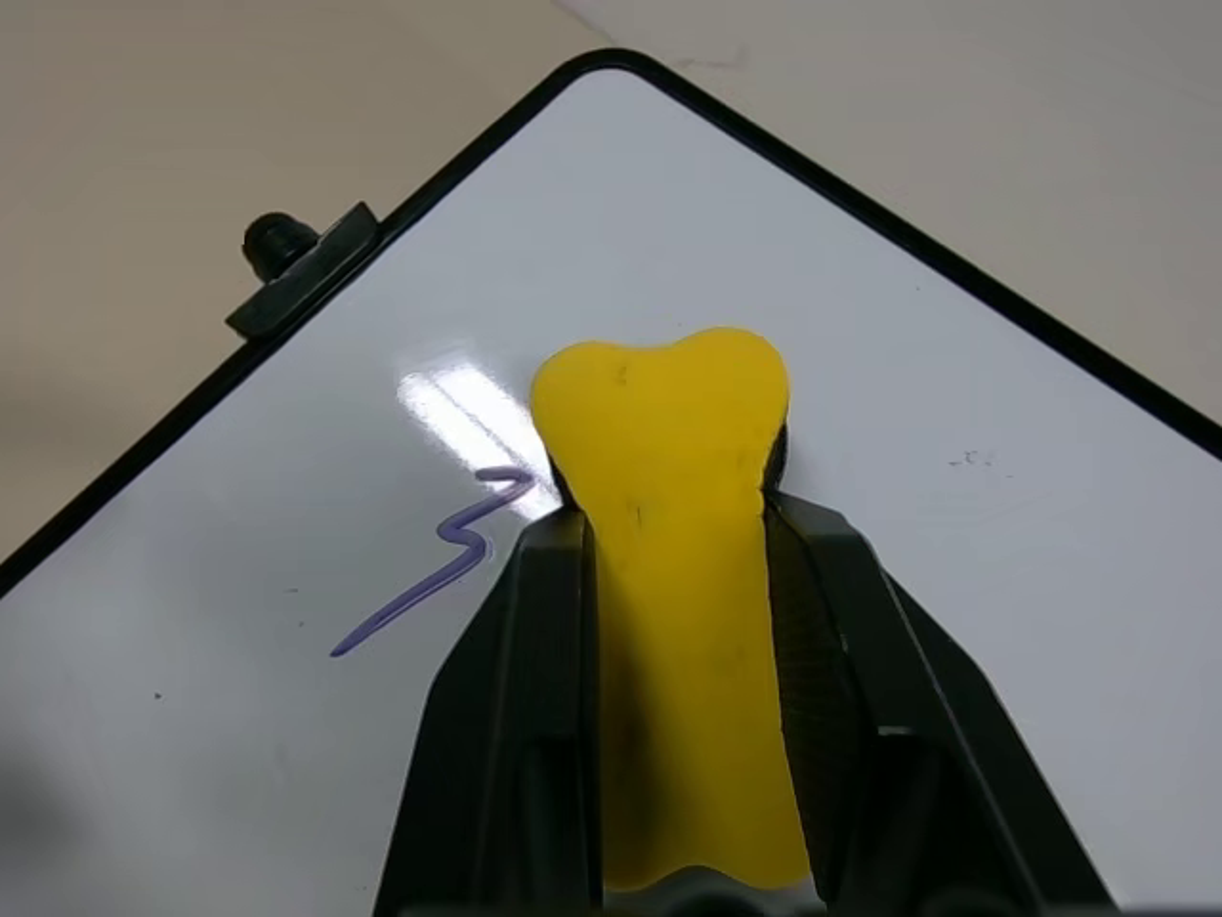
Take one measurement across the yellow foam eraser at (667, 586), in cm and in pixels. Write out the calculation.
True size ≈ 6.5 cm
Edges: (657, 349), (680, 866)
Size in the image = √((680 − 657)² + (866 − 349)²) = 518 px
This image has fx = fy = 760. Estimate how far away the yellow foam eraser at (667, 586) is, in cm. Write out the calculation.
Distance = focal length × true size ÷ size in the image = 760 × 6.5 ÷ 518 = 9.5 cm
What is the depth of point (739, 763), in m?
0.09
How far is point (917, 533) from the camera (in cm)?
11.4
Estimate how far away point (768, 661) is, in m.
0.09
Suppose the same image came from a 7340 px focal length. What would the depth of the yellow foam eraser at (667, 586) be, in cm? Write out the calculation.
Distance = focal length × true size ÷ size in the image = 7340 × 6.5 ÷ 518 = 92.1 cm
